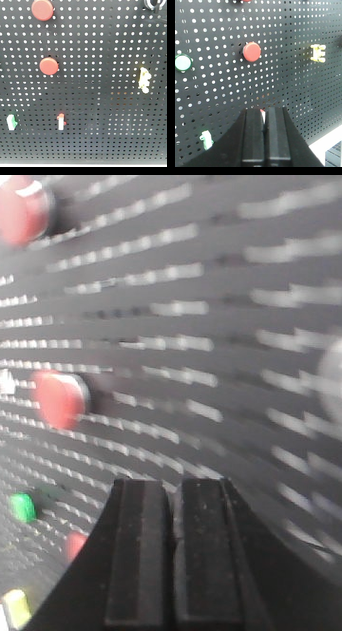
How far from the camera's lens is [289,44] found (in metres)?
0.41

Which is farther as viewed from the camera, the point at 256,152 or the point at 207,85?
the point at 207,85

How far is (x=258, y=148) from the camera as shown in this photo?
7.5 cm

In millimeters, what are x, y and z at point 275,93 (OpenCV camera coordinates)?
(41, 23, 418)

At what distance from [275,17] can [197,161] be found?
0.35 metres

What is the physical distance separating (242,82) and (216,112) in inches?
3.09

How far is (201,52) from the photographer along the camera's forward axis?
0.30 meters

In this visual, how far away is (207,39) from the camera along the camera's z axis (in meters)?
0.30

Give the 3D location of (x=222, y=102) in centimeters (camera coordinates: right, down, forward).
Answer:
(-7.0, 3.8, 34.4)

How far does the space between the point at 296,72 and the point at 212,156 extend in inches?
15.61

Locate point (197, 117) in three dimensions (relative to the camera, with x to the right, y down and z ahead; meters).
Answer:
(-0.112, 0.062, 0.323)

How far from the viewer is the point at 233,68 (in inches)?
13.39

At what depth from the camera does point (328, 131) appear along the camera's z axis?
596 mm

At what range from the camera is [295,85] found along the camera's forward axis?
1.495 feet

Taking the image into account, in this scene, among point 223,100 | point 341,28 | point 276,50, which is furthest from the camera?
point 341,28

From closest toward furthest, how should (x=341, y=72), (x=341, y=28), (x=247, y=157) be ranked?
(x=247, y=157) → (x=341, y=28) → (x=341, y=72)

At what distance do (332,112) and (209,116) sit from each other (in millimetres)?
428

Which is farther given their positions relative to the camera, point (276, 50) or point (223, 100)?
point (276, 50)

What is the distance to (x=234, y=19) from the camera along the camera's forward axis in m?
0.32

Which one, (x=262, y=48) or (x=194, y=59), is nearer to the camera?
(x=194, y=59)

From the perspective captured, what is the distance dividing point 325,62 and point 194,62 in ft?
1.22

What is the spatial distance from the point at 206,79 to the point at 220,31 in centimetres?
9.2

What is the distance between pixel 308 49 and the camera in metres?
0.45
